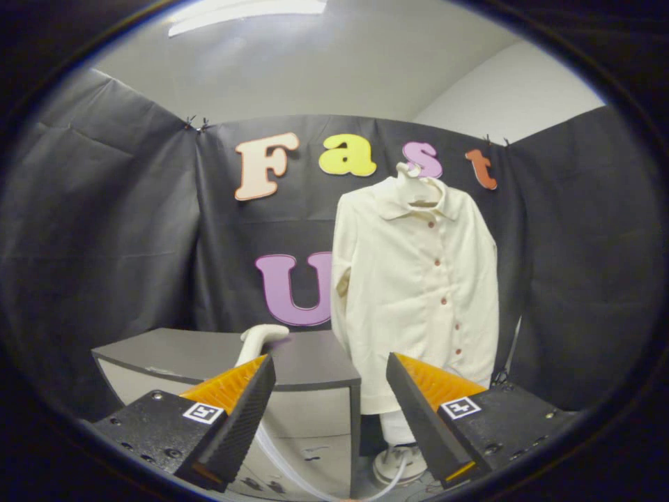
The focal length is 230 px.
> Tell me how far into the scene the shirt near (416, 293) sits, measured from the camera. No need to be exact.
50 centimetres
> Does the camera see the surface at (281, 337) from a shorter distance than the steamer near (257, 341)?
no
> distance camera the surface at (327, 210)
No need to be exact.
88 centimetres
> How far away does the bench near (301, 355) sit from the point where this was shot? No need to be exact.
39 centimetres
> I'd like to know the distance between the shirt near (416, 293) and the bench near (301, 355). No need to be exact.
30 centimetres
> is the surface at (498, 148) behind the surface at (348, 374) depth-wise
yes
